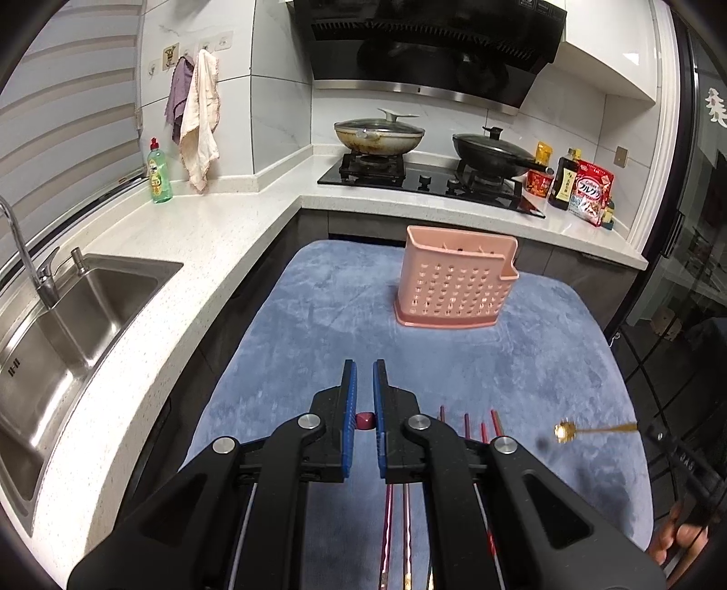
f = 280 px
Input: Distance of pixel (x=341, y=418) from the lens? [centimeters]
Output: 7.7
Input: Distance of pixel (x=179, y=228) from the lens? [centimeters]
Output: 56.4
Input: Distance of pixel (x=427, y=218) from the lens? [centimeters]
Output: 74.0
